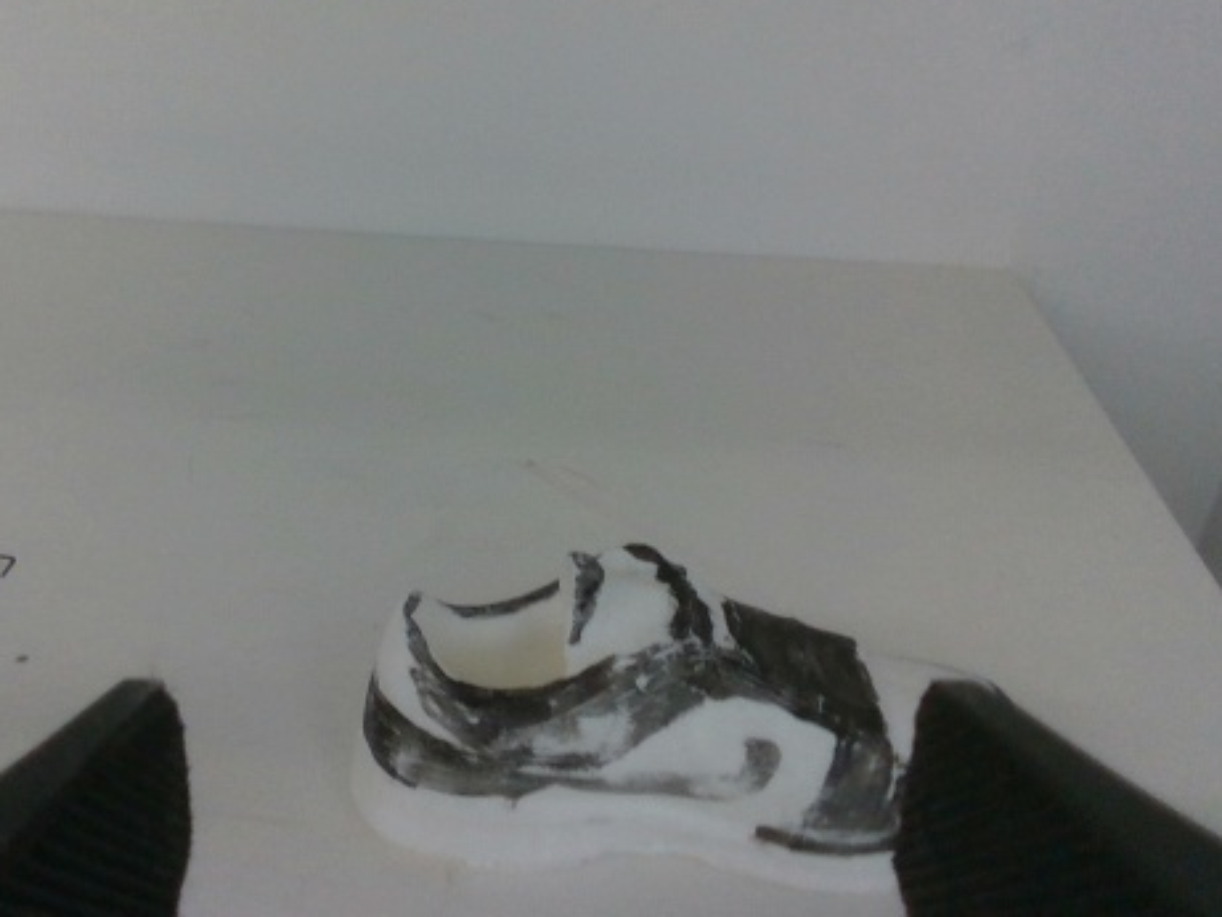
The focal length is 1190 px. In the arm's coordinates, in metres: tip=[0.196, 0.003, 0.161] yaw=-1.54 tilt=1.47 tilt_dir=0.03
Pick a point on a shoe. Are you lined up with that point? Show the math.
Shoe: pixel (634, 706)
Where the gripper would land if lowered straight down: below the image
Offset right in the image ≈ 0.024 m
Offset up in the image ≈ 0.118 m
Image right, in the arm's axes = (cos(yaw), sin(yaw)) = (cos(-1.54), sin(-1.54)) = (0.031, -1.000)
Image up, in the arm's axes = (-sin(yaw), cos(yaw)) = (1.000, 0.031)
Move = offset right · image right + offset up · image up = 0.024 · (0.031, -1.000) + 0.118 · (1.000, 0.031) = (0.119, -0.020) m
Goal = tip + move = (0.196, 0.003) + (0.119, -0.020) = (0.315, -0.017) m
Distance to move = √(0.119² + (-0.020)²) = 0.121 m
Lined up (within 0.02 m)? 0.121 ≥ 0.02, so no
